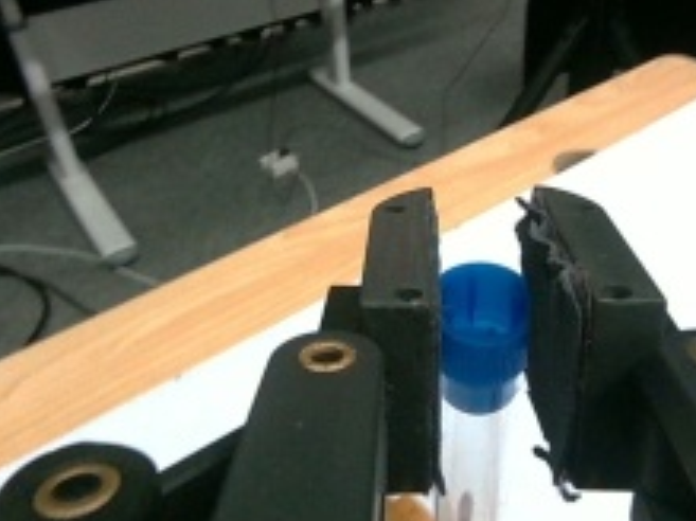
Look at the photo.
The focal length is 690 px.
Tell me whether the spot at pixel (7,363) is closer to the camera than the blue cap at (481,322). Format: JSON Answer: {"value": false}
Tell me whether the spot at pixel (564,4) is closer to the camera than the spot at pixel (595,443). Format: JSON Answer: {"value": false}
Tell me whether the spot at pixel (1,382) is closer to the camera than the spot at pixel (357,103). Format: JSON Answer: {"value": true}
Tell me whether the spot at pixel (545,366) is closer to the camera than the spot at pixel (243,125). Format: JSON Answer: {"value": true}
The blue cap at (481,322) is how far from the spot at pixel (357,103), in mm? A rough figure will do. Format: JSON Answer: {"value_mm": 1805}
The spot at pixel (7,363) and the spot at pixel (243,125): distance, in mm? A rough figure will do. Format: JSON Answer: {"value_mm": 1512}
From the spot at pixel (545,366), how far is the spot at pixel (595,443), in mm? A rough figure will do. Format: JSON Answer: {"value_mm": 12}
